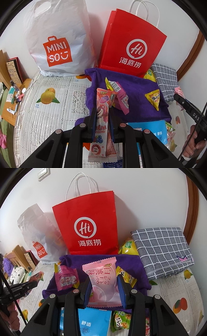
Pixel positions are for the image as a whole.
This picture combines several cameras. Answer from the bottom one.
Looking at this photo, what's the depth of the surface at 67,232? -> Maybe 278 millimetres.
Along the optical axis, what's the offset from the blue tissue pack at 94,321 to the yellow chip bag at 127,246? -> About 197 millimetres further away.
From the surface at 44,247, how far is the surface at 67,232? -> Estimated: 143 millimetres.
Give an estimate of the distance between the blue tissue pack at 94,321 and the folded grey checked cloth at 161,250. -> They're about 344 millimetres apart.
Estimate the camera's range to the surface at 87,214. -> Maybe 230 millimetres.
I need the depth offset of the purple towel at 129,261 relative to the pink peach-flavour snack packet at 102,278, please. -> 189 millimetres behind.
